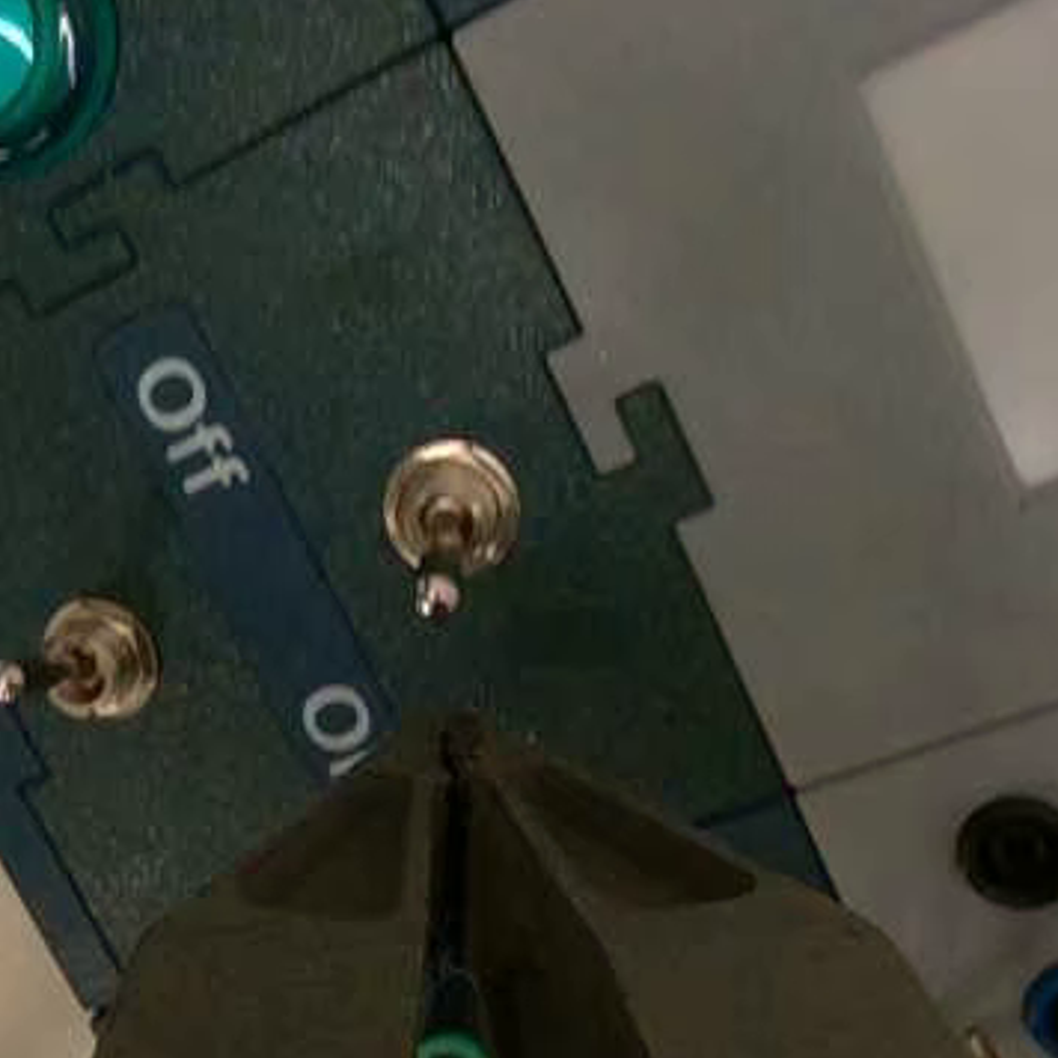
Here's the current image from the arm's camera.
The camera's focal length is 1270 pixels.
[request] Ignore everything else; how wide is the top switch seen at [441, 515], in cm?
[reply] 1.7 cm
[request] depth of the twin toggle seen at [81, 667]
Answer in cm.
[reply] 16.8 cm
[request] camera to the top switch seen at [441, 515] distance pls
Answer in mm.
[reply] 156 mm
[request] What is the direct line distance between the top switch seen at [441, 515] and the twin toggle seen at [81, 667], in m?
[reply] 0.052 m
